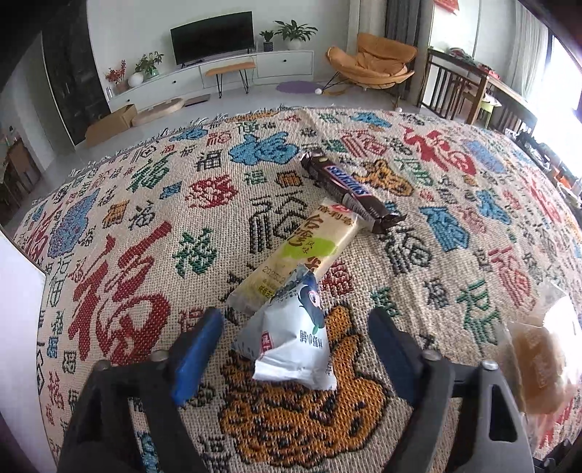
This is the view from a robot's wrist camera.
**Question:** Which is closer: the point at (361, 402), the point at (198, 139)?
[a] the point at (361, 402) [b] the point at (198, 139)
**Answer:** a

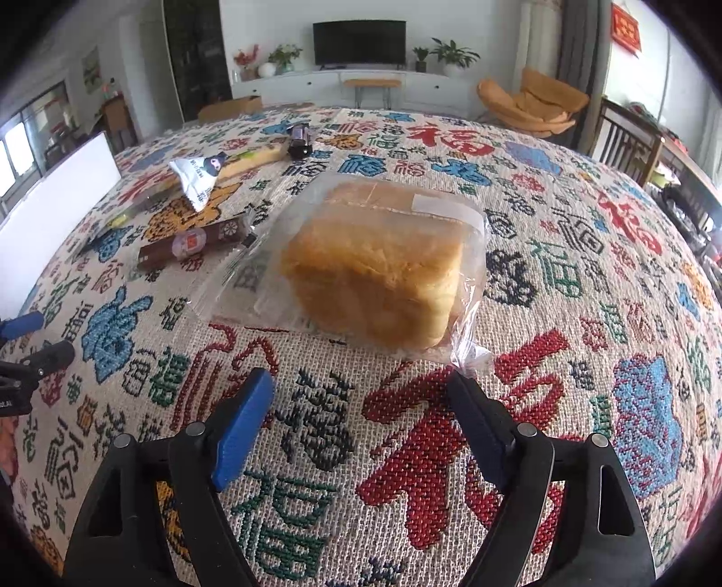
**Question:** Which is closer: the point at (283, 131), the point at (361, 424)?
[a] the point at (283, 131) [b] the point at (361, 424)
**Answer:** b

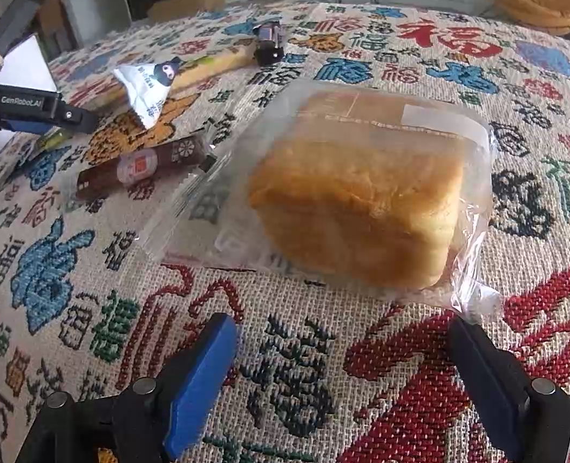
**Question:** Which is closer: the point at (467, 48), the point at (384, 332)?
[a] the point at (384, 332) [b] the point at (467, 48)
**Answer:** a

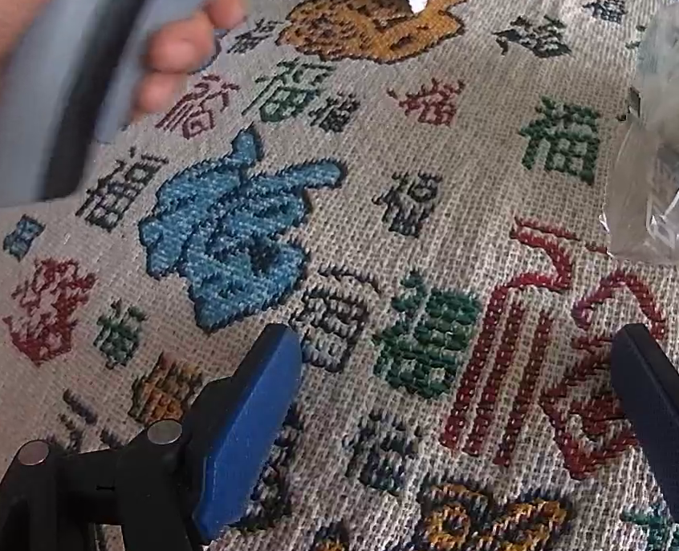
**Question:** Which is closer: the point at (265, 154), the point at (361, 244)?
[a] the point at (265, 154) [b] the point at (361, 244)
**Answer:** b

